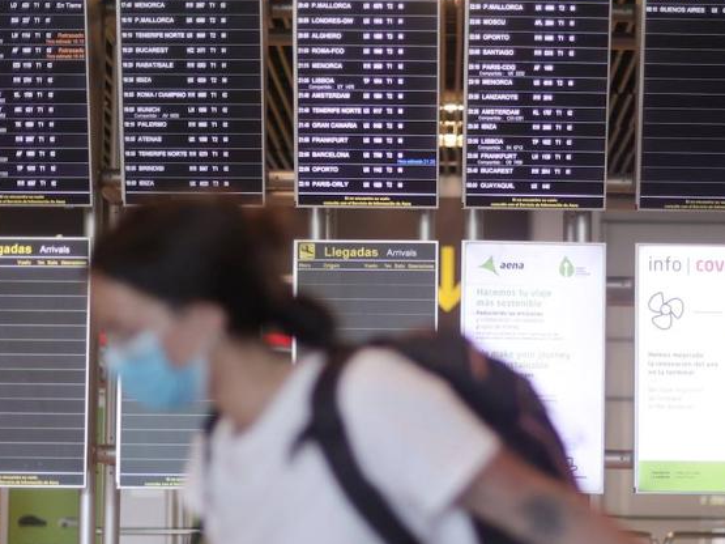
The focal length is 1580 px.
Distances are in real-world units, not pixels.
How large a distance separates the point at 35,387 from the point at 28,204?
27.6 inches

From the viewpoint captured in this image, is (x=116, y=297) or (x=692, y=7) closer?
(x=116, y=297)

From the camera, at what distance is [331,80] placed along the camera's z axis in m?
6.12

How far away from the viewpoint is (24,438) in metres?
6.04

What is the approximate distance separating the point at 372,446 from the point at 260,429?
0.17 metres

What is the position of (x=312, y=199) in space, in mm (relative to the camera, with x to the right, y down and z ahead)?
(-191, -279, 6094)

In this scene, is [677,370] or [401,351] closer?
[401,351]

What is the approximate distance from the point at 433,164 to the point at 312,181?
1.54ft

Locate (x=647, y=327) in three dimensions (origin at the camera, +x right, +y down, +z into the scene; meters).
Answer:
(1.09, 0.21, 6.01)

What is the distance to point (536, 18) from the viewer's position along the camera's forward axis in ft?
19.9

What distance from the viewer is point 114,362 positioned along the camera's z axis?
1967 millimetres

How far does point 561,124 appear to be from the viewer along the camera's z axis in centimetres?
607

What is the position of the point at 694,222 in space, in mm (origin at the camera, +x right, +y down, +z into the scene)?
(2845, -420, 13496)

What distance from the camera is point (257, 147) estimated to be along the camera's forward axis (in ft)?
20.1

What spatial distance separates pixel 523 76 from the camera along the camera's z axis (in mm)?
6081

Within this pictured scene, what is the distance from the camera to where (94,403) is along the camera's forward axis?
6.08 metres

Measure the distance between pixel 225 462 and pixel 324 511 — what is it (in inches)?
6.9

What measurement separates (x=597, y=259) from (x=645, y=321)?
0.30 meters

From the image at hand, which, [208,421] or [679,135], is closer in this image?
[208,421]

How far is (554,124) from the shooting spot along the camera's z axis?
607cm

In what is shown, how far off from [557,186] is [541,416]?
13.5 feet
